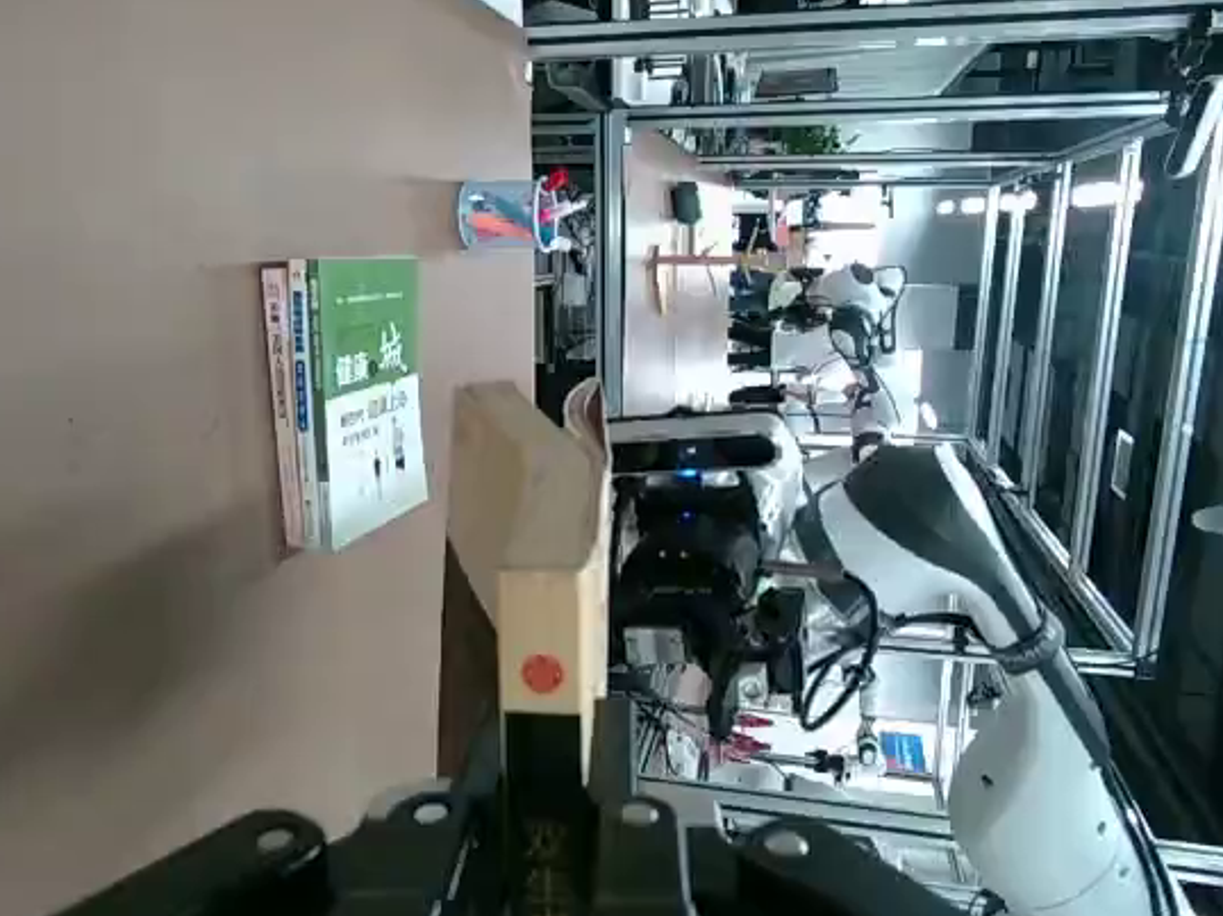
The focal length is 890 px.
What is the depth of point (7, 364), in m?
0.466
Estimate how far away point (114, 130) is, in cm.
52.8
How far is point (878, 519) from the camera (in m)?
0.537
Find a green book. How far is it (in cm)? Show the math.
Position in the image: (364, 298)
Endpoints: (361, 260), (373, 528)
Apparent size = sqrt((373 - 361)**2 + (528 - 260)**2) = 268 px
Actual size ~ 23.3 cm
Depth = focal length * actual size / apparent size = 890 * 23.3 / 268 = 77.4 cm
